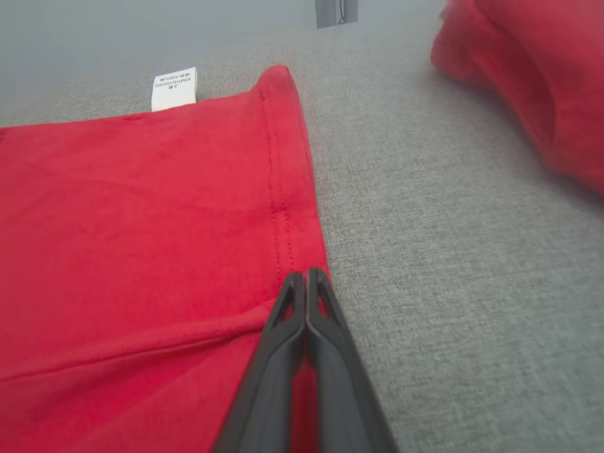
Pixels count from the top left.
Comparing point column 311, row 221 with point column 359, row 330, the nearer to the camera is point column 359, row 330.
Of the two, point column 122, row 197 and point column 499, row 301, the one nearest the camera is point column 499, row 301.
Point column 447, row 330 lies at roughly 9.8 cm from the camera.
